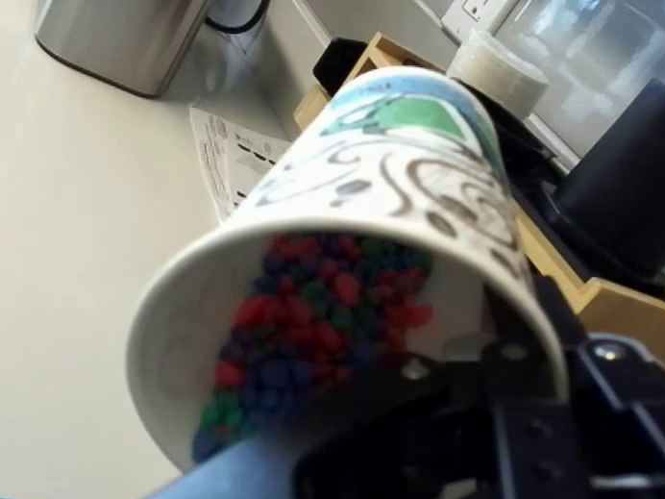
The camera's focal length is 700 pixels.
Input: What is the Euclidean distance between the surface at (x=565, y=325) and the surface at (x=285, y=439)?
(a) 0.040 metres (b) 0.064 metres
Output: (b)
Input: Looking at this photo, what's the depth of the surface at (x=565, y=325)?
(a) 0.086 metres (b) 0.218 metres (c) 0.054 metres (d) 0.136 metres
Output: (d)
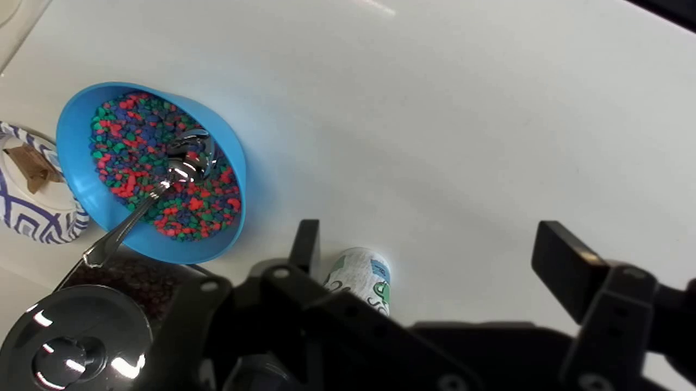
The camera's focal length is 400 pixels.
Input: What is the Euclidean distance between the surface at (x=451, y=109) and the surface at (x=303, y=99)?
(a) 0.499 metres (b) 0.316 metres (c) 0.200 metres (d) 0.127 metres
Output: (d)
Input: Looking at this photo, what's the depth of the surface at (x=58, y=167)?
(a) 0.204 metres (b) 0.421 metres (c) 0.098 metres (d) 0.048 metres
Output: (b)
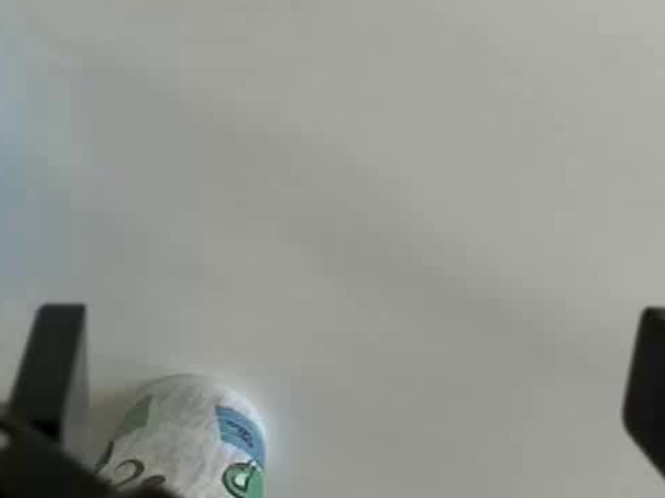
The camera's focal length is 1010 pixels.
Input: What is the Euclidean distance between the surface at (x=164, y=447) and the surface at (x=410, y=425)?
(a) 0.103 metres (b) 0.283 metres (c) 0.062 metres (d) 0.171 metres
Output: (a)
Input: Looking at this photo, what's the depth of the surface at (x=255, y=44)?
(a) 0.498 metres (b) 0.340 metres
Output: (b)
